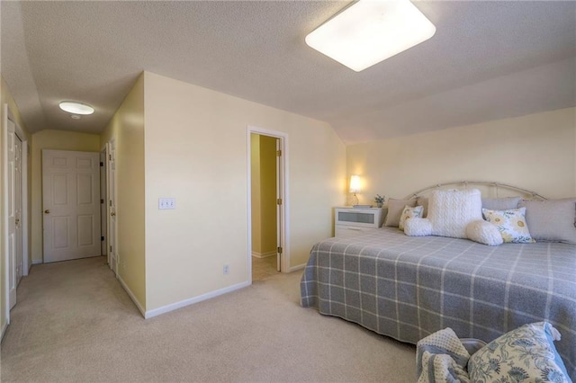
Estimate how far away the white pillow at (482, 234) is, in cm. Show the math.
Endpoints: (466, 227), (502, 239)
True size ~ 34.9 cm
Size in pixels = sqrt((502 - 466)**2 + (239 - 227)**2) = 38 px
Focal length ~ 260 px
Depth = focal length * true size / size in pixels = 260 * 34.9 / 38 = 238.8 cm
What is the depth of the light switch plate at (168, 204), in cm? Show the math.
Endpoints: (158, 203), (175, 203)
True size ~ 16.9 cm
Size in pixels = 175 - 158 = 17 px
Depth = focal length * true size / size in pixels = 260 * 16.9 / 17 = 258.5 cm
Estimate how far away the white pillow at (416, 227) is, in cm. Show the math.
Endpoints: (403, 227), (432, 227)
True size ~ 31.7 cm
Size in pixels = 432 - 403 = 29 px
Depth = focal length * true size / size in pixels = 260 * 31.7 / 29 = 284.2 cm
